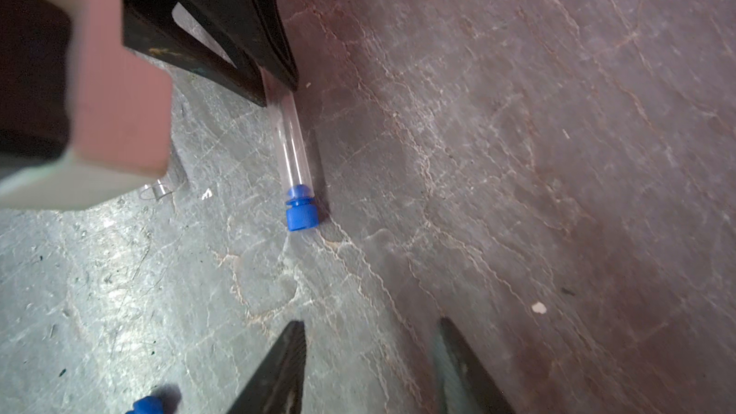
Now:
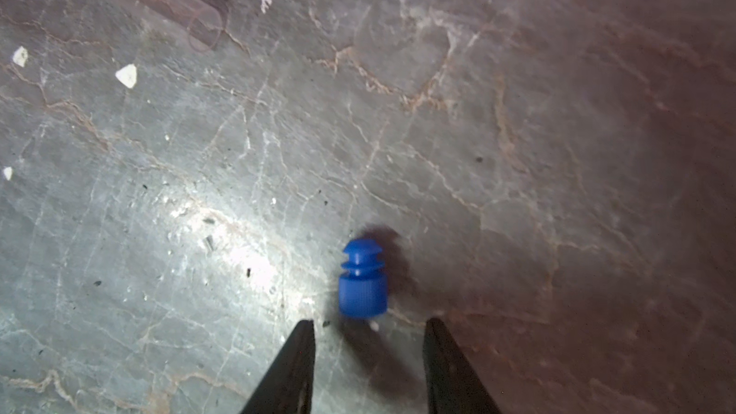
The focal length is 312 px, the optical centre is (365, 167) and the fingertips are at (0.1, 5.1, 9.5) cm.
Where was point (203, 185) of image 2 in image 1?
[81, 284]
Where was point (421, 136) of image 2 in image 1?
[242, 346]
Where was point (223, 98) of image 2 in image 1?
[139, 234]
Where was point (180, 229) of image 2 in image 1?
[40, 306]
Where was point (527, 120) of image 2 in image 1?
[309, 378]
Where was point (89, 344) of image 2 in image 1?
out of view
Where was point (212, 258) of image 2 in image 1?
[45, 343]
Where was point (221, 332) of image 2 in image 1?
[4, 410]
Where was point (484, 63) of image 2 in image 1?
[306, 322]
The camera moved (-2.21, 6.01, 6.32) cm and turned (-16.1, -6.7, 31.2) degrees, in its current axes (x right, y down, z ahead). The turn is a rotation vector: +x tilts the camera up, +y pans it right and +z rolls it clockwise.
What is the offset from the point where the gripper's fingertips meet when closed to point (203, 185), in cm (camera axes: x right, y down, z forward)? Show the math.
In image 1: (81, 284)
Lens distortion: small
Without the rotation = (81, 284) rotated by (16.1, 6.7, -31.2) degrees = (225, 286)
Shift in y = 286 - 185 = 101 px
Pixels from centre = 286 - 167 = 119 px
Depth = (focal length · move down - pixels from centre · move ahead) / shift = (312 · 6.01 - 119 · 6.32) / 101 = (1875.12 - 752.08) / 101 = 1123.04 / 101 = 11.1 cm
Right of the camera = (x - centre x) · depth / focal length = (203 - 365) · 11.1 / 312 = -5.8 cm
Down from the camera = (y - centre y) · depth / focal length = (185 - 167) · 11.1 / 312 = 0.6 cm
Offset = (right, down, depth) - fingertips = (-5.8, 0.6, 11.1) - (0.1, 5.1, 9.5) = (-5.9, -4.5, 1.6) cm
Would the fingertips close on that exact spot? no
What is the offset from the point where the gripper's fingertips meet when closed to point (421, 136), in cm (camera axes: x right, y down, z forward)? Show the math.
In image 1: (242, 346)
Lens distortion: small, but non-square pixels can throw off triangulation
Estimated depth ≈ 10.8 cm
Right of the camera = (x - centre x) · depth / focal length = (421 - 365) · 10.8 / 312 = 1.9 cm
Down from the camera = (y - centre y) · depth / focal length = (136 - 167) · 10.8 / 312 = -1.1 cm
Offset = (right, down, depth) - fingertips = (1.9, -1.1, 10.8) - (0.1, 5.1, 9.5) = (1.8, -6.2, 1.3) cm
Would the fingertips close on that exact spot? no
